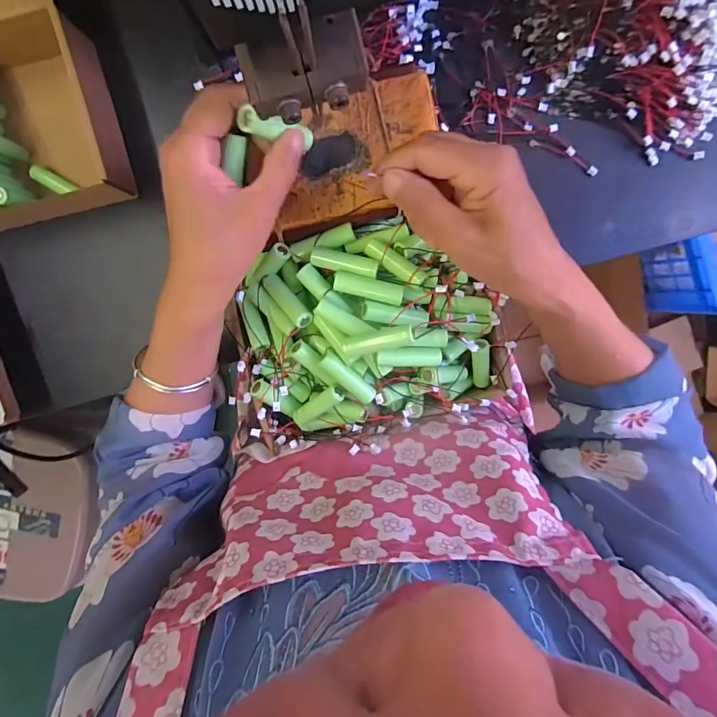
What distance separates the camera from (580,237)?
38.6 cm

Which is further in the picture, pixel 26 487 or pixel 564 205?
pixel 26 487

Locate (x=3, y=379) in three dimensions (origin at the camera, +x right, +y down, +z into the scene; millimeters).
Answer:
(-325, 19, 383)

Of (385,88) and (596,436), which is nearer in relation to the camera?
(385,88)

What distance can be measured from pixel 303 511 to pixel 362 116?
0.860 ft

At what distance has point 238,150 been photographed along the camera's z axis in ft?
0.806

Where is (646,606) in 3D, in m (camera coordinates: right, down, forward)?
(0.127, 0.109, 0.184)

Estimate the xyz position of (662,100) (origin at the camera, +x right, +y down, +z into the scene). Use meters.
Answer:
(0.253, -0.214, 0.347)

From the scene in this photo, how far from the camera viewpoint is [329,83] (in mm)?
195

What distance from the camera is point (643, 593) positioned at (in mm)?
188

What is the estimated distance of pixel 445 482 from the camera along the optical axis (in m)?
0.277

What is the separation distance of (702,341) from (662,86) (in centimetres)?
92.1

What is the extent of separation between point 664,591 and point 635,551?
0.030 m

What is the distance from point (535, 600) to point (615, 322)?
173 millimetres

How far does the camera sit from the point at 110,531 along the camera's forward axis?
0.923 ft

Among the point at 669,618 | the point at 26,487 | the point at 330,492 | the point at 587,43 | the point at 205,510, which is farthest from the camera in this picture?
the point at 26,487

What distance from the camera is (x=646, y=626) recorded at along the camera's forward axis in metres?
0.181

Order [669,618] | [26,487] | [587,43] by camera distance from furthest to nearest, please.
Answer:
[26,487] → [587,43] → [669,618]

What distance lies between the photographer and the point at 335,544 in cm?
22.7

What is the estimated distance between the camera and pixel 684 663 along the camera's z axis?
171mm

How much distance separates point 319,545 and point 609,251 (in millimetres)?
358

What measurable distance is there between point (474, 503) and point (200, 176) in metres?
0.244

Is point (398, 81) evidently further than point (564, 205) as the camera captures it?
No
